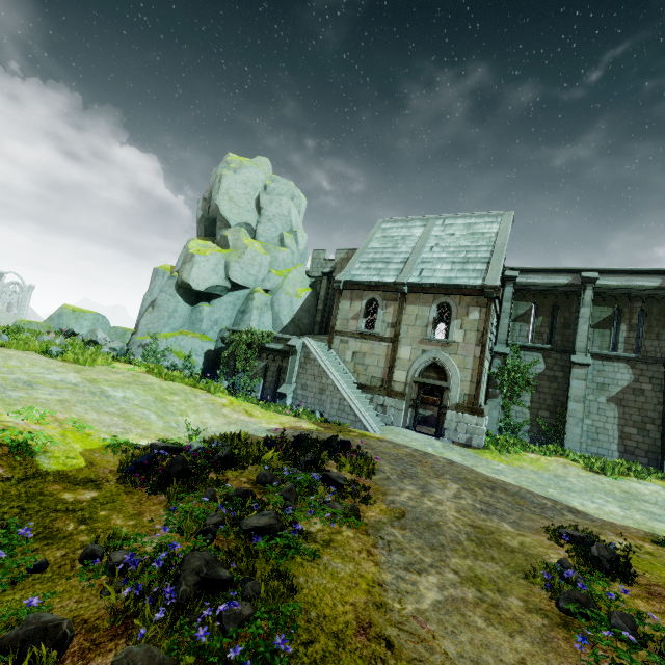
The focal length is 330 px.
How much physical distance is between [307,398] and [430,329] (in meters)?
7.18

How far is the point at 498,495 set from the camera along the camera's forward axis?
937cm

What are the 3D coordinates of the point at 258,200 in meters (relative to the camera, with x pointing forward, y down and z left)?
(26.89, -10.71, 6.01)

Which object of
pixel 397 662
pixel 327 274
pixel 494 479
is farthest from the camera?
pixel 327 274

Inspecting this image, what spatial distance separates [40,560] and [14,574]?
0.69 ft

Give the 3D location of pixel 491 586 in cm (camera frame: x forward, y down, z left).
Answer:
(478, 365, -229)

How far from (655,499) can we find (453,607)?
12.4 m

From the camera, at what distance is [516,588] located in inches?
190

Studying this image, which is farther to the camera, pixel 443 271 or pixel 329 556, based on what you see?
pixel 443 271

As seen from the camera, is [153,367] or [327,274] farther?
[327,274]

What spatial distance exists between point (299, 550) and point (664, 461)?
1849 cm

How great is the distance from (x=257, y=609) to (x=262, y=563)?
793 millimetres

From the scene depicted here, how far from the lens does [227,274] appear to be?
2217 cm

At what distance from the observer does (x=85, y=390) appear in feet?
32.5

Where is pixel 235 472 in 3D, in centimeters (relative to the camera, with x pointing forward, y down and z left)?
(736, 309, 215)

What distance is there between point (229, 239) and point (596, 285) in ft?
73.9

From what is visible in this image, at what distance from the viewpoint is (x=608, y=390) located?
16.8m

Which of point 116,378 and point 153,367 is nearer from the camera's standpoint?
point 116,378

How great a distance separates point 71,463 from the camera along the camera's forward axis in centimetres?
570

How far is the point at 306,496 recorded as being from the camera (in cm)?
652

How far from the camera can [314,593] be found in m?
3.98

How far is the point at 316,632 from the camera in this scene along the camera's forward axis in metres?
3.42

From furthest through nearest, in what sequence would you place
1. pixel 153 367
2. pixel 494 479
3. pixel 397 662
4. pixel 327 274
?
pixel 327 274, pixel 153 367, pixel 494 479, pixel 397 662
